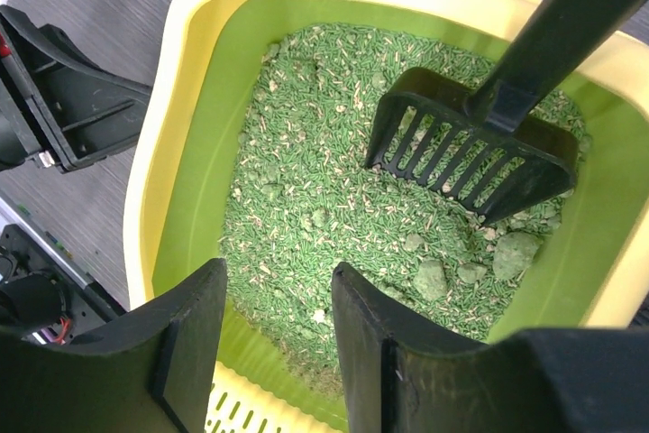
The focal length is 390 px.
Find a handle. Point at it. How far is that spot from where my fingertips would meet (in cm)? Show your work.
Where the fingertips would meet: pixel (276, 268), depth ~ 14.9 cm
Handle: pixel (569, 26), depth ~ 11.4 cm
Ahead = object depth - fingertip depth = 11.4 - 14.9 = -3.5 cm
Right of the fingertips ~ 8.7 cm
Down from the fingertips ~ -7.6 cm
Straight-line distance = sqrt(ahead**2 + right**2 + down**2) = sqrt((-3.5)**2 + 8.7**2 + (-7.6)**2) = 12.1 cm
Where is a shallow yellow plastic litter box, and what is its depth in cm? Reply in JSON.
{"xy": [600, 259], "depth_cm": 16.6}
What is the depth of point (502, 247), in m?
0.261
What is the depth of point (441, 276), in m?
0.281
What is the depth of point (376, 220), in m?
0.291
